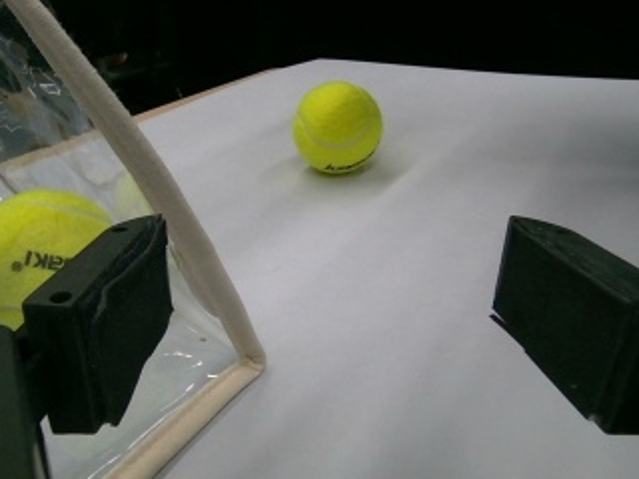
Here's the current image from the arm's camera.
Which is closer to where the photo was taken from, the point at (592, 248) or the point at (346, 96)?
point at (592, 248)
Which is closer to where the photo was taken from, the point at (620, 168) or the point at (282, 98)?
point at (620, 168)
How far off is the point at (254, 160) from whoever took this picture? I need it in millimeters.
368
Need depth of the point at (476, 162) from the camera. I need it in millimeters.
348
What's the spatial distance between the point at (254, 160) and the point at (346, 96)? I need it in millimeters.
104
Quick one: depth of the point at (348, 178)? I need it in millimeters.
333
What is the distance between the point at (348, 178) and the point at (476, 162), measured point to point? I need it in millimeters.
105
